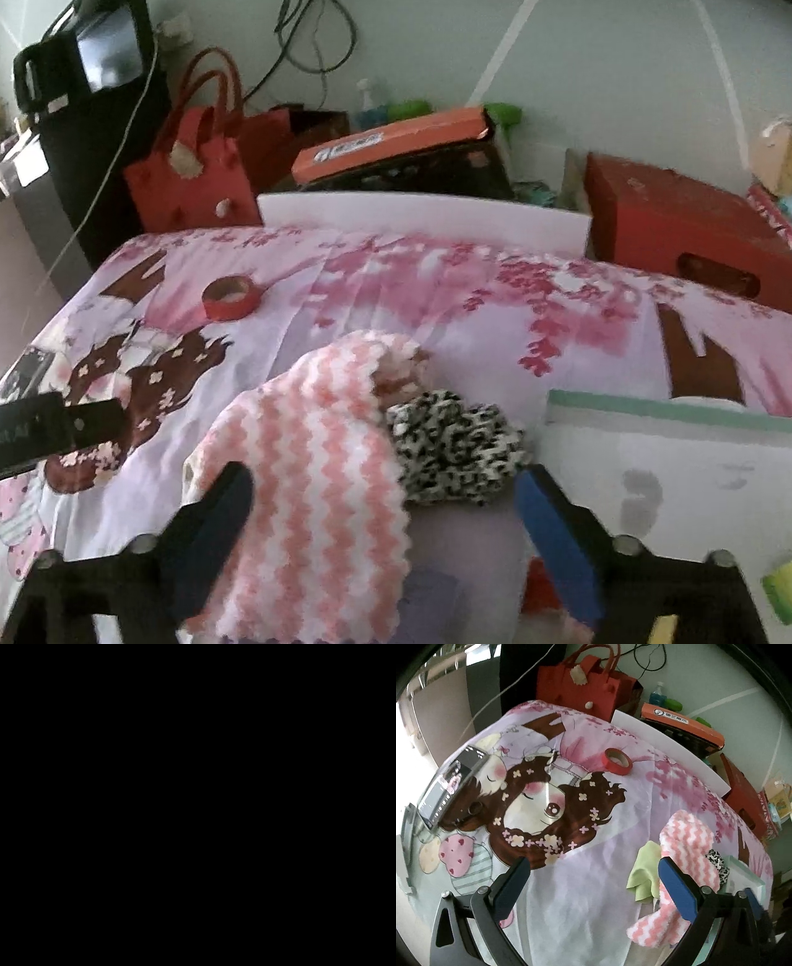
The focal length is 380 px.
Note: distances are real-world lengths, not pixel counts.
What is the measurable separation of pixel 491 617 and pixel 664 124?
717 millimetres

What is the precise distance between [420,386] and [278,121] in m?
0.465

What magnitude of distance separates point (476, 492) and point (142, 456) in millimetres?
218

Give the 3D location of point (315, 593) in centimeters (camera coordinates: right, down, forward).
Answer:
(-2.8, 9.7, 11.0)

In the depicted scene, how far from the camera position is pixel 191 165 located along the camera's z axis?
47.9 centimetres

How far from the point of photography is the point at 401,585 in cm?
11.8

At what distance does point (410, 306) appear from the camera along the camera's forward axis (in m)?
0.310

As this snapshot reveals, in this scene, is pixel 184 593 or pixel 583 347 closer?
pixel 184 593

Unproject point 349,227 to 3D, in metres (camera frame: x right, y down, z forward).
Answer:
(-0.053, -0.112, 0.442)

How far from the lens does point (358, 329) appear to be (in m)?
0.293

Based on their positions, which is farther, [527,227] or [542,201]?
[542,201]

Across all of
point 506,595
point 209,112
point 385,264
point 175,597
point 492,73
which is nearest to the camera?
point 175,597

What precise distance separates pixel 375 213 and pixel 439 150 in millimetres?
105

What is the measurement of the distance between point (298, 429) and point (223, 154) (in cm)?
43.4

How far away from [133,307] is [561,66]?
701 mm

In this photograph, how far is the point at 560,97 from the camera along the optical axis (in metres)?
0.516

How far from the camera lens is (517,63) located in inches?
19.85

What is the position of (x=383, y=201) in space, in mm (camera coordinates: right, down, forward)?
(-13, -136, 415)

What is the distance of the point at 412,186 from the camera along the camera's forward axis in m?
0.432

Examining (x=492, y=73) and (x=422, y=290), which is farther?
(x=492, y=73)

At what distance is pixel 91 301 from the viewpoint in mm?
349

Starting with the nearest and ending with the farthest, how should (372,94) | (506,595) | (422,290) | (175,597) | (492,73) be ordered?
1. (175,597)
2. (506,595)
3. (422,290)
4. (492,73)
5. (372,94)

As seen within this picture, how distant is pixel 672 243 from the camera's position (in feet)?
1.189
